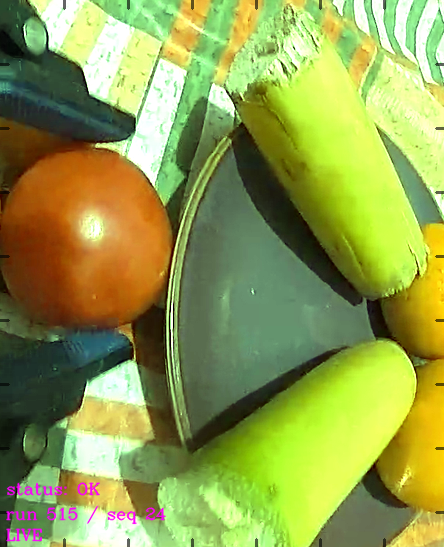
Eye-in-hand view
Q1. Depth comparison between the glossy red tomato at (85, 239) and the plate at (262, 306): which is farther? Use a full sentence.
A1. Comparing the plate at (262, 306) and the glossy red tomato at (85, 239), the more distant object is the plate.

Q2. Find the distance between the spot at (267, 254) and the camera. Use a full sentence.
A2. As far as I can tell, the spot at (267, 254) is 0.164 meters from the camera.

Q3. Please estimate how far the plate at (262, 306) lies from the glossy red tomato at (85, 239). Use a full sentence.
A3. Measured point to point, the plate at (262, 306) and the glossy red tomato at (85, 239) are 0.079 meters apart.

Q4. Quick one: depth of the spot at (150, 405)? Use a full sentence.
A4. The spot at (150, 405) has a depth from the camera of 0.133 meters.

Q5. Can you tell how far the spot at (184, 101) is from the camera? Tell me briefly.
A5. The spot at (184, 101) sits 0.168 meters from the camera.

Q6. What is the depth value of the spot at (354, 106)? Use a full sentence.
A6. Relative to the camera, the spot at (354, 106) sits at a depth of 0.129 meters.

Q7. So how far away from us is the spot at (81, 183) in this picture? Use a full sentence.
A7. The range from the camera to the spot at (81, 183) is 0.099 meters.

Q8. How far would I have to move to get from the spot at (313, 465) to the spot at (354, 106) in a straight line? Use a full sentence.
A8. The real-world distance between the spot at (313, 465) and the spot at (354, 106) is approximately 0.103 meters.

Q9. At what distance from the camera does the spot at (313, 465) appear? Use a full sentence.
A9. From the lens, the spot at (313, 465) is about 0.104 meters away.

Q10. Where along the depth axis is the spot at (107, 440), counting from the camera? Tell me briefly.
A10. The camera depth at the spot at (107, 440) is 0.124 meters.

